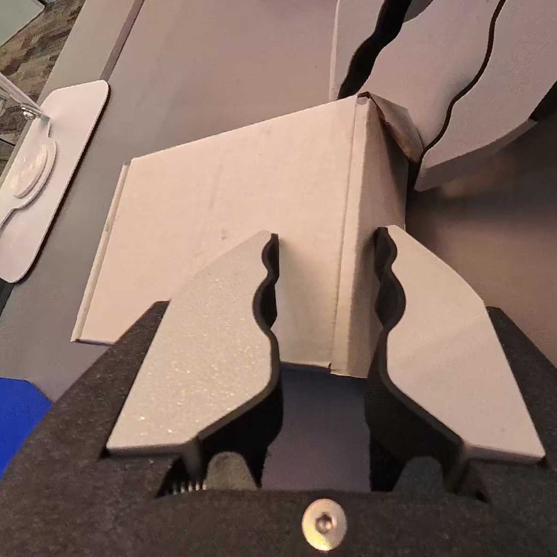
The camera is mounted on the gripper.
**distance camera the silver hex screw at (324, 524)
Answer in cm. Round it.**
5 centimeters

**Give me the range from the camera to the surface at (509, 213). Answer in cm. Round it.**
14 centimeters

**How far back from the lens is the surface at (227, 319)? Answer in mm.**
91 millimeters

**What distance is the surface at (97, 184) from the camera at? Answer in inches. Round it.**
14 inches

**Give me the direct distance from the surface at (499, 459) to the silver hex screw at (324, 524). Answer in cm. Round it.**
3 centimeters

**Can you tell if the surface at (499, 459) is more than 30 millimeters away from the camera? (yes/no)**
yes

